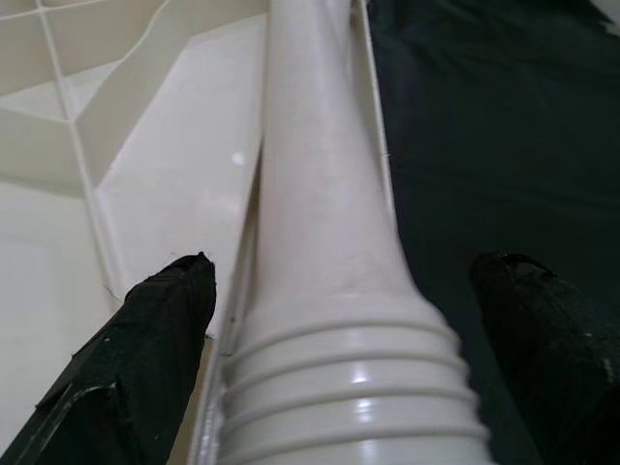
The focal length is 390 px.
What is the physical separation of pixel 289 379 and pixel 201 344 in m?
0.028

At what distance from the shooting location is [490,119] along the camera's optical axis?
31.4 centimetres

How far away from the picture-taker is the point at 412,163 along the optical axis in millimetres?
248

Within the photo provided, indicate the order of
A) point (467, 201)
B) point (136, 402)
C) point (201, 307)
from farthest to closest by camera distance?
point (467, 201) > point (201, 307) > point (136, 402)

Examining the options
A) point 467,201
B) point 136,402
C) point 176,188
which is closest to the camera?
point 136,402

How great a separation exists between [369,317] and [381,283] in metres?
0.015

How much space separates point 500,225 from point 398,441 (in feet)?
0.628

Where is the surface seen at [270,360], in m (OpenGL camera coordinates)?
(-0.008, -0.025, -0.074)

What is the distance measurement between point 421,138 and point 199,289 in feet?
0.733

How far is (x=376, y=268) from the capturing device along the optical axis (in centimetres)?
9.4

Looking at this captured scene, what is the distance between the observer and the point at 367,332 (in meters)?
0.074

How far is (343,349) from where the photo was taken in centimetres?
7.1

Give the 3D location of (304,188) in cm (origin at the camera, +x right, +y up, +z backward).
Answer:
(-0.2, 1.2, -11.0)

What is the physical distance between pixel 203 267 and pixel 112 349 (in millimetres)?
34

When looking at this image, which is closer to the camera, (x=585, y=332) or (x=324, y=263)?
(x=585, y=332)

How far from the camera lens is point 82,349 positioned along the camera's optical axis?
64 millimetres

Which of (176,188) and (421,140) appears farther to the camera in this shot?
(421,140)

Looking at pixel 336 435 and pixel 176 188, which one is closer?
pixel 336 435

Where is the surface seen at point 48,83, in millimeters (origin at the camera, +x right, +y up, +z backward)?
(-135, 75, -201)

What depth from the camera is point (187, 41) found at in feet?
0.832

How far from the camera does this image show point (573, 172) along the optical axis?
0.285 m

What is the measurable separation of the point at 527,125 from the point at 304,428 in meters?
0.335

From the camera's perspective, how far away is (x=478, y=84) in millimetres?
358
